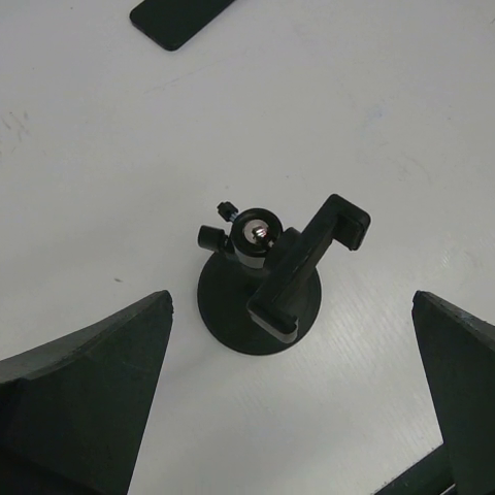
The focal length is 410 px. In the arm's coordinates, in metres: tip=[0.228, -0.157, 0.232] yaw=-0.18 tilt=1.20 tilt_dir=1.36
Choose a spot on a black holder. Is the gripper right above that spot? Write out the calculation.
Black holder: at (251, 304)
Going straight down, the gripper lands at: (287, 315)
Error right in the image ≈ -0.016 m
Error up in the image ≈ 0.005 m
Image right, in the arm's axes = (cos(yaw), sin(yaw)) = (cos(-0.18), sin(-0.18)) = (0.984, -0.179)
Image up, in the arm's axes = (-sin(yaw), cos(yaw)) = (0.179, 0.984)
Move = error right · image right + error up · image up = -0.016 · (0.984, -0.179) + 0.005 · (0.179, 0.984) = (-0.015, 0.008) m
Goal = tip + move = (0.228, -0.157) + (-0.015, 0.008) = (0.213, -0.149) m
Length of the move = √((-0.015)² + 0.008²) = 0.017 m
Lined up (within 0.02 m)? 0.017 < 0.02, so yes
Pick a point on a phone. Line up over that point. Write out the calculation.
Phone: at (171, 21)
Going straight down, the gripper lands at: (287, 315)
Error right in the image ≈ -0.124 m
Error up in the image ≈ 0.358 m
Image right, in the arm's axes = (cos(yaw), sin(yaw)) = (cos(-0.18), sin(-0.18)) = (0.984, -0.179)
Image up, in the arm's axes = (-sin(yaw), cos(yaw)) = (0.179, 0.984)
Move = error right · image right + error up · image up = -0.124 · (0.984, -0.179) + 0.358 · (0.179, 0.984) = (-0.058, 0.374) m
Goal = tip + move = (0.228, -0.157) + (-0.058, 0.374) = (0.170, 0.217) m
Length of the move = √((-0.058)² + 0.374²) = 0.378 m
Lined up to begin with (within 0.02 m)? 0.378 ≥ 0.02, so no
